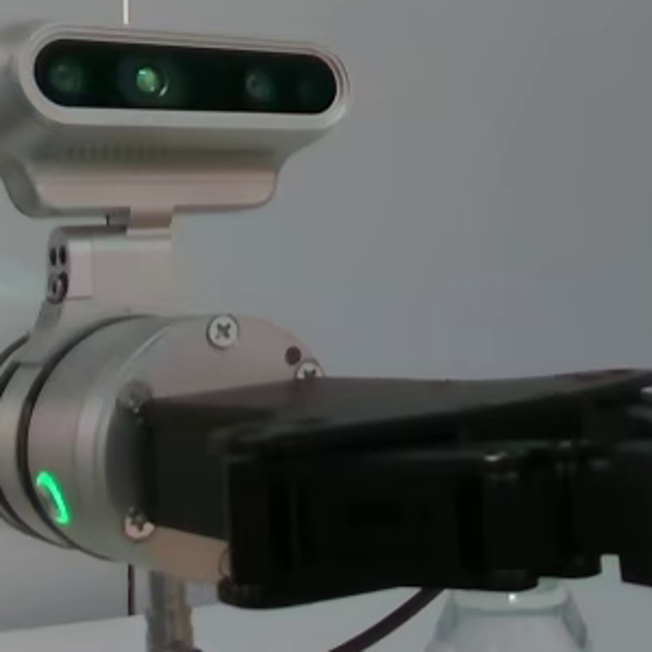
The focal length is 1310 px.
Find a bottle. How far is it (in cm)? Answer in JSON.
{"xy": [529, 635], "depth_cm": 38.5}
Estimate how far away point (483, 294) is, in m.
0.89
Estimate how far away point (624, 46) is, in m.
0.92
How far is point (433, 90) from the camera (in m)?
0.87
